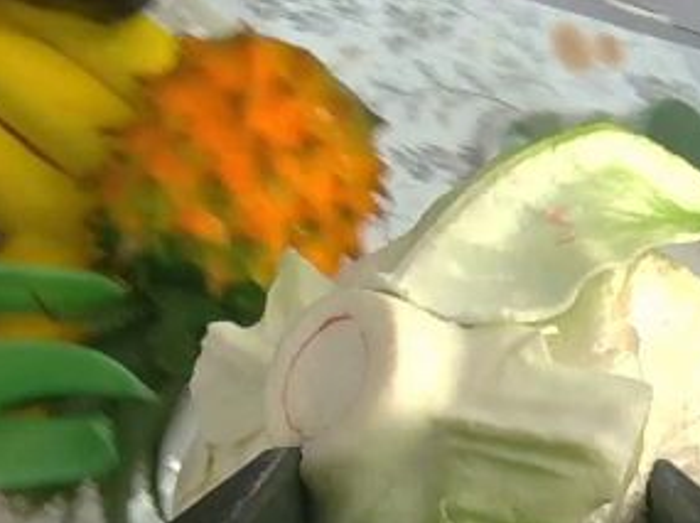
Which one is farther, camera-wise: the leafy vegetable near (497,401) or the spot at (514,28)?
the spot at (514,28)
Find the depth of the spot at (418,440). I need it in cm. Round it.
13 centimeters
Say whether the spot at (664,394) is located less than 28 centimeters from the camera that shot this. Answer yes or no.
yes
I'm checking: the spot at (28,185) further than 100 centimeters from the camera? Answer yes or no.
no
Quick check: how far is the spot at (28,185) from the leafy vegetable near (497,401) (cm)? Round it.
30 centimeters
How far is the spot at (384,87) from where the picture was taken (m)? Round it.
0.60 meters
